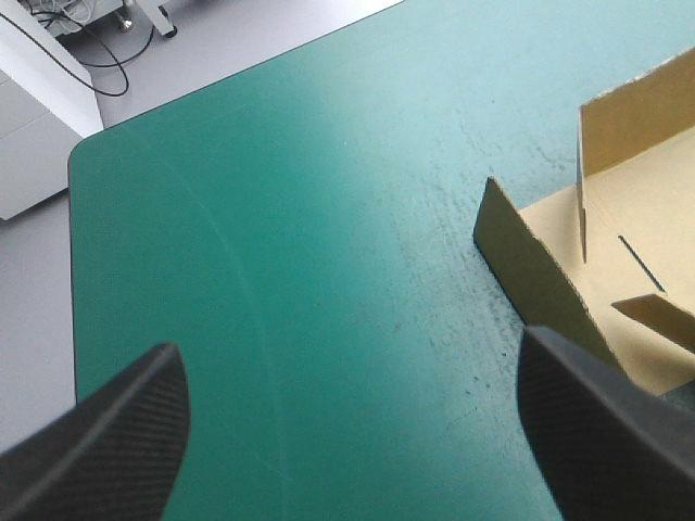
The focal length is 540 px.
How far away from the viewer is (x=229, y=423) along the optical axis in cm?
48.2

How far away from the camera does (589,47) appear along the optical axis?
541 millimetres

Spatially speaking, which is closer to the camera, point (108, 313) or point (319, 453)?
point (319, 453)

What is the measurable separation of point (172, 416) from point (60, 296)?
67.70 inches

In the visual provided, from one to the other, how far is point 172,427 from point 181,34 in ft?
7.097

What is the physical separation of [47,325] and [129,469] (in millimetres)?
1726

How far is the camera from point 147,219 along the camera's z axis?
1.988 feet

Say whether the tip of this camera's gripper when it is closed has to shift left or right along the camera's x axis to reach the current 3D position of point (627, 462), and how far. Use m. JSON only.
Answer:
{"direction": "right", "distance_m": 0.039}

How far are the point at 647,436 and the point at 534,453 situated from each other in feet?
0.131

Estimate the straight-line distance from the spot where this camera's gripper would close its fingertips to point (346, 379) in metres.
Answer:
0.362

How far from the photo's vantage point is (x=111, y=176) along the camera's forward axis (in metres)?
0.649

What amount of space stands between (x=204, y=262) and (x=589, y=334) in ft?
1.213

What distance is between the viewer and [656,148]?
0.478 m

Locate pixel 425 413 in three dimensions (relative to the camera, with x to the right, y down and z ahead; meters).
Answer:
(0.067, 0.147, 0.440)

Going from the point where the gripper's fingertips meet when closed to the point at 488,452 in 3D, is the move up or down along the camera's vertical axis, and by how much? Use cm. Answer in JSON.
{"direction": "down", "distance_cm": 13.7}

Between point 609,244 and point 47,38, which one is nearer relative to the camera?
point 609,244

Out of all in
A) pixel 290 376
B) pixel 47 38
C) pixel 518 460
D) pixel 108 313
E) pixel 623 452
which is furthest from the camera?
pixel 47 38

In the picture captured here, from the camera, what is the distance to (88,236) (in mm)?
619

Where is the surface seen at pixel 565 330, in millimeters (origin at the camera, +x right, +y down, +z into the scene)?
(160, 70, 389)

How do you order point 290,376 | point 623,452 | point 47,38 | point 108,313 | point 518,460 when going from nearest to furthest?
1. point 623,452
2. point 518,460
3. point 290,376
4. point 108,313
5. point 47,38

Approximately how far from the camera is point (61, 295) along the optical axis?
5.318 feet

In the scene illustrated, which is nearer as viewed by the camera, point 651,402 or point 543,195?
point 651,402

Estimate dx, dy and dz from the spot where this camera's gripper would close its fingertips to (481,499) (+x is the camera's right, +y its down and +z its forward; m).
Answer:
(0.101, 0.167, 0.284)

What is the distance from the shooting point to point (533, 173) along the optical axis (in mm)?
501

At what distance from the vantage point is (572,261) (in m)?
0.458

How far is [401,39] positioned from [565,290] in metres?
0.367

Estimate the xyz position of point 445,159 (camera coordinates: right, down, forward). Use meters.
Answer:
(0.102, -0.074, 0.533)
